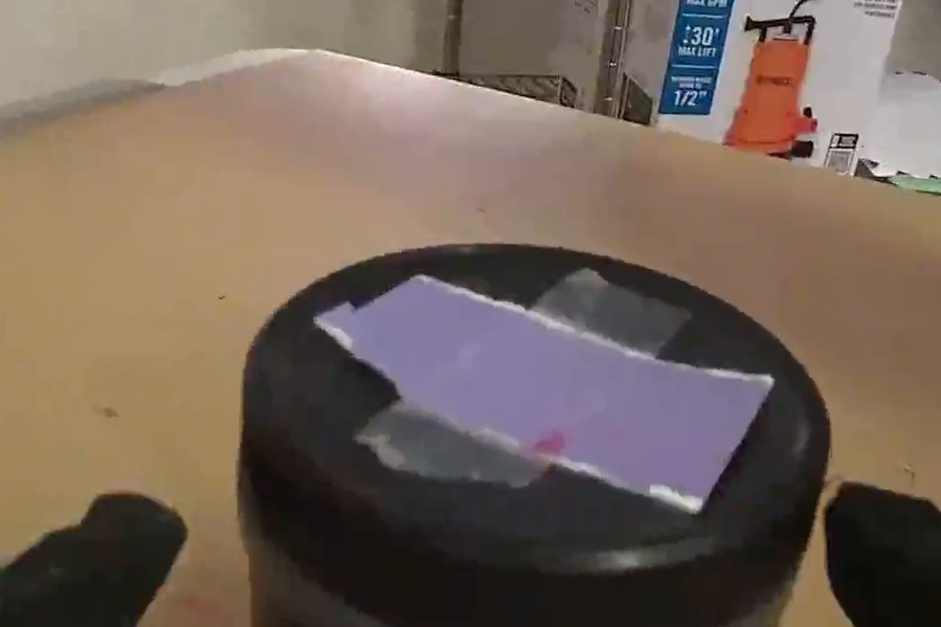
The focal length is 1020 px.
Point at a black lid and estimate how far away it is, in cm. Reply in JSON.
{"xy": [567, 565], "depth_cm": 9.4}
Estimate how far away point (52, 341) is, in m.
0.259
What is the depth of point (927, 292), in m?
0.347
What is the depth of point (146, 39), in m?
1.078
